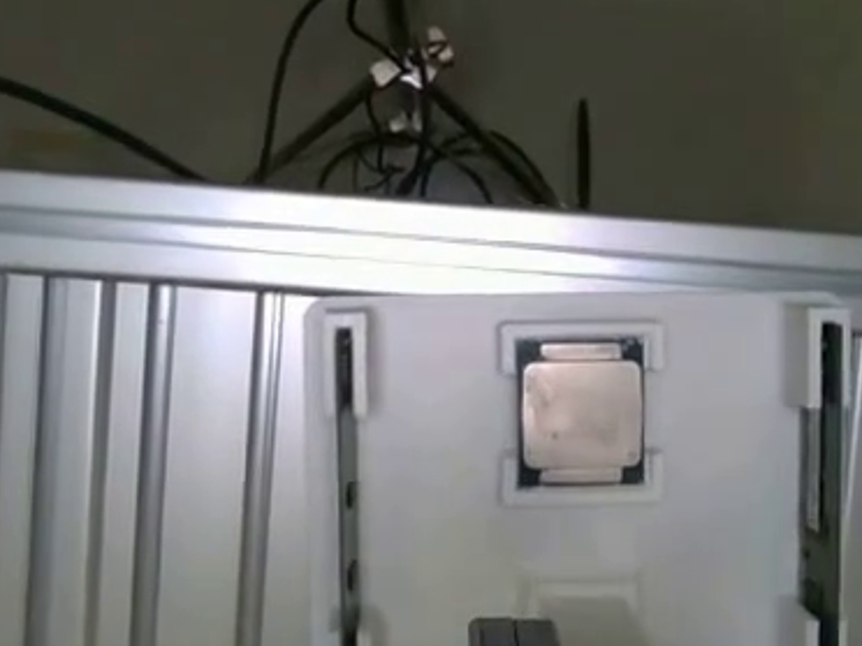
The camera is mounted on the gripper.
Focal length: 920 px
the square silver processor chip physical width	1.7 inches
